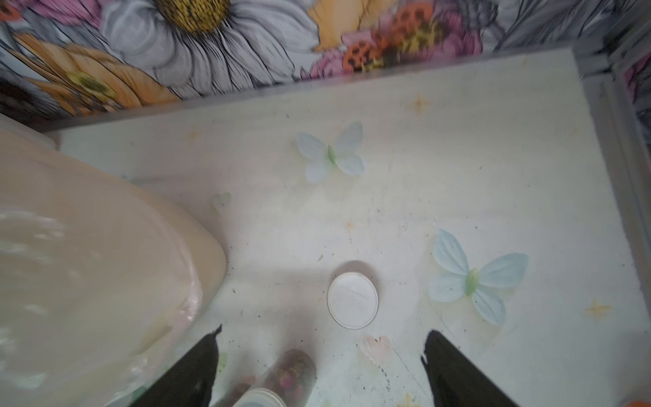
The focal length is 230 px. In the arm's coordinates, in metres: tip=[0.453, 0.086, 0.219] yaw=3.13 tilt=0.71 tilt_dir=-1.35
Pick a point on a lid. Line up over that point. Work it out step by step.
Lid: at (353, 301)
Going straight down, the gripper lands at: (351, 292)
Error right in the image ≈ 0.002 m
Error up in the image ≈ -0.011 m
Image right, in the arm's axes = (cos(yaw), sin(yaw)) = (cos(3.13), sin(3.13)) = (-1.000, 0.012)
Image up, in the arm's axes = (-sin(yaw), cos(yaw)) = (-0.012, -1.000)
Move = error right × image right + error up × image up = 0.002 × (-1.000, 0.012) + (-0.011) × (-0.012, -1.000) = (-0.002, 0.011) m
New position = tip + move = (0.453, 0.086) + (-0.002, 0.011) = (0.451, 0.097) m
Length of the move = √((-0.002)² + 0.011²) = 0.011 m
Lined up already (within 0.02 m)? 0.011 < 0.02, so yes
